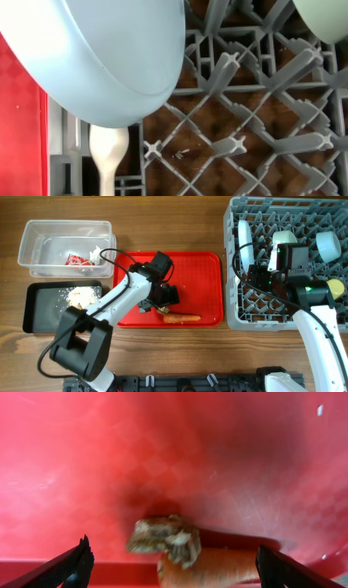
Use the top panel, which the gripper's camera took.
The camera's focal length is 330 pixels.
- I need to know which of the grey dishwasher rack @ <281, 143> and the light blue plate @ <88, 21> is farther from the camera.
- The grey dishwasher rack.
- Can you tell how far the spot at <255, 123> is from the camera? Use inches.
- ~11.0 in.
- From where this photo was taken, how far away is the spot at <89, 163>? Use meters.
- ~0.246 m.
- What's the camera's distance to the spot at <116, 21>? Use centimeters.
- ~16.7 cm.
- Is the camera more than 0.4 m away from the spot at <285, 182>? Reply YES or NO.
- NO.
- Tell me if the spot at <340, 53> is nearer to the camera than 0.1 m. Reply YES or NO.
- NO.
